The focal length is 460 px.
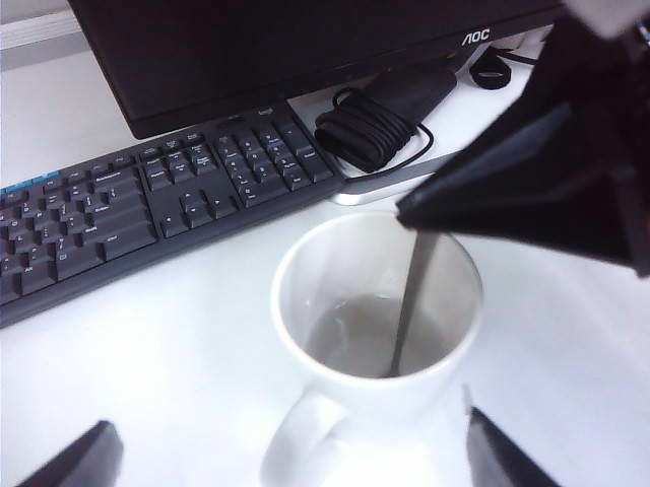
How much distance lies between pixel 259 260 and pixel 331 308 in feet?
0.40

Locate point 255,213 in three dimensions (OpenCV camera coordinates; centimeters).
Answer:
(-6.0, -2.4, 35.5)

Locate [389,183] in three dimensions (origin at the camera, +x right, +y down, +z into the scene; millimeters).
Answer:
(48, -53, 392)

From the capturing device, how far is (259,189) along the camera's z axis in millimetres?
365

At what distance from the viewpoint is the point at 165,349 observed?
1.014 ft

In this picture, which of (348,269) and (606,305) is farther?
(606,305)

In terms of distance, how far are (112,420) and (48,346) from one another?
0.08m

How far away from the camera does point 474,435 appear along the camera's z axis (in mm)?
99

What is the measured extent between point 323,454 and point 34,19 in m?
0.66

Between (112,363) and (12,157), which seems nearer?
(112,363)

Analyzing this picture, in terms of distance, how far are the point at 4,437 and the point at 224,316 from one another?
147mm

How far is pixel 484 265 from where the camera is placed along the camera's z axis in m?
0.34

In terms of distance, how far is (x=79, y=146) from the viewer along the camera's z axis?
1.513ft

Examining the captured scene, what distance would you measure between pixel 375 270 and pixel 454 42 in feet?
0.76

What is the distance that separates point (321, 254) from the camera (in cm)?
21.2

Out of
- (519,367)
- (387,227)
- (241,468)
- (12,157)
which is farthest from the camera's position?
(12,157)

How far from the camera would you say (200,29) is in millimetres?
288

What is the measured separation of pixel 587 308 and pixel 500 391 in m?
0.09

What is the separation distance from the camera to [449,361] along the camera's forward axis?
158mm

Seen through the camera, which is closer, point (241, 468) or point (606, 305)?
point (241, 468)

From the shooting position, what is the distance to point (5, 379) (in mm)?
301

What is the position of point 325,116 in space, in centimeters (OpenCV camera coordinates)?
(-0.7, -11.5, 41.3)

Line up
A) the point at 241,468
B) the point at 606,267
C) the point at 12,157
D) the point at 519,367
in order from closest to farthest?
the point at 241,468 < the point at 519,367 < the point at 606,267 < the point at 12,157
